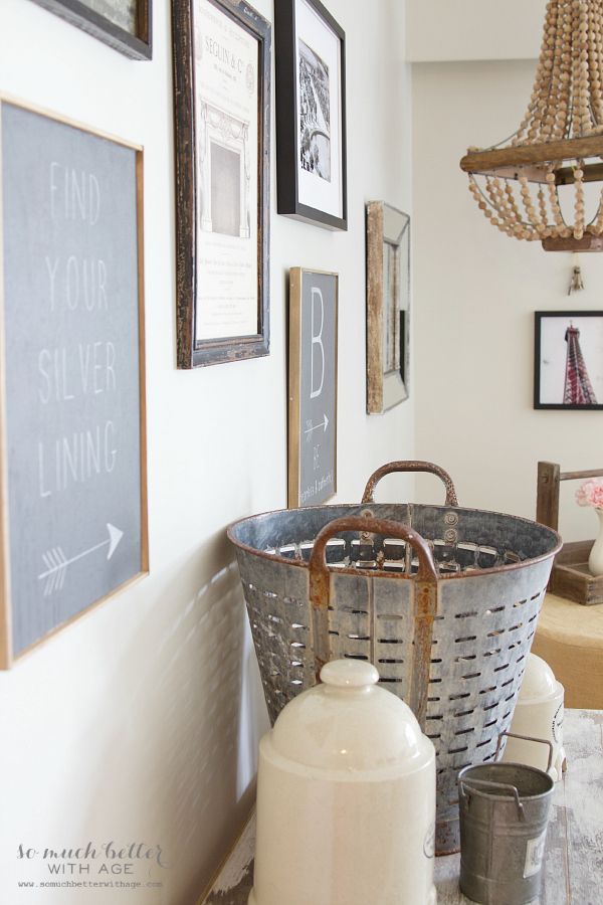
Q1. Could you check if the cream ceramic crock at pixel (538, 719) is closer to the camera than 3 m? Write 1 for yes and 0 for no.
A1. 1

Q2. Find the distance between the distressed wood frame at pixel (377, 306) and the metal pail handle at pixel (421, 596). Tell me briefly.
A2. The distance is about 1.43 m.

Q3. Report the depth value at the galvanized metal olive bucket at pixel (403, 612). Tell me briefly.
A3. Its depth is about 1.78 m.

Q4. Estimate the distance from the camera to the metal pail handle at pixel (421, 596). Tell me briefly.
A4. It's 1.76 m away.

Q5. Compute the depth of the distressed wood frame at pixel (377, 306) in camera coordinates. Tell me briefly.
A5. Around 3.11 m.

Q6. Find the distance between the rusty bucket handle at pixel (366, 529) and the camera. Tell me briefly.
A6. Depth: 1.72 m.

